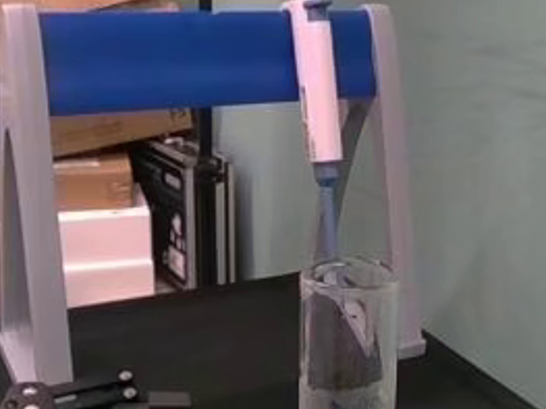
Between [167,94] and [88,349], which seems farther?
[88,349]

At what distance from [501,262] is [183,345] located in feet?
1.663

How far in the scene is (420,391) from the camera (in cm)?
61.5

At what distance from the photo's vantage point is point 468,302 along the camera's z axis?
3.647 feet

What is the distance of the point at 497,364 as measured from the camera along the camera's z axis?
42.38 inches

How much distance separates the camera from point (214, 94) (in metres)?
0.585

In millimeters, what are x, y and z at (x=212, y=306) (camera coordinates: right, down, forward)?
(-55, 92, 754)

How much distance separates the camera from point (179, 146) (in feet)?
5.912

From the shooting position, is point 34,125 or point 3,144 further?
point 3,144

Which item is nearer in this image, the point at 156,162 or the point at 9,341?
the point at 9,341

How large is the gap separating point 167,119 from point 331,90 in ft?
4.245

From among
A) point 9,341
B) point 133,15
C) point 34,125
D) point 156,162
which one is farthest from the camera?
point 156,162

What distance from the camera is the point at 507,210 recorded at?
101.1 centimetres

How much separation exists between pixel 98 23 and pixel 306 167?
0.972m

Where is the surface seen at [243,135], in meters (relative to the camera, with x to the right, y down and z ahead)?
(-0.061, -0.147, 1.735)

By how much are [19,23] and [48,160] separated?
87mm

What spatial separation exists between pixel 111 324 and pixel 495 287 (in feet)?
1.788

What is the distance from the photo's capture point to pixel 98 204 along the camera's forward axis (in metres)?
1.771

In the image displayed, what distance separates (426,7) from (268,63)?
0.560 m

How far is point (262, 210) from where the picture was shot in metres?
1.697

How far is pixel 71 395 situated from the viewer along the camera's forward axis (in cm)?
36.3

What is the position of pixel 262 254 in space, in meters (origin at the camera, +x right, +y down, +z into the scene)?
(-0.021, 0.103, 1.729)

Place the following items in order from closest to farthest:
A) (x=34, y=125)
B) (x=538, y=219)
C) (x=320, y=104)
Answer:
(x=34, y=125) → (x=320, y=104) → (x=538, y=219)
